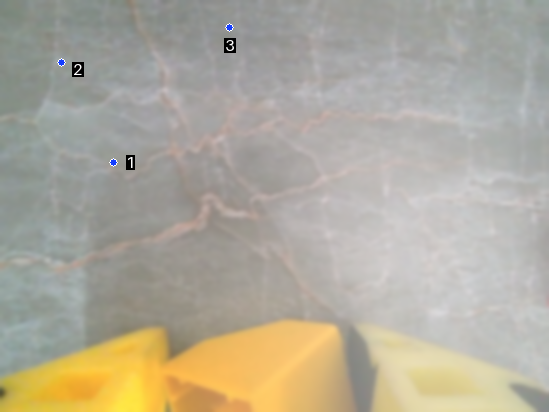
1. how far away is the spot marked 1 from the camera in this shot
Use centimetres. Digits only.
9
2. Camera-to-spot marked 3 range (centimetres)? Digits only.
9
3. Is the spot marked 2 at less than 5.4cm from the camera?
no
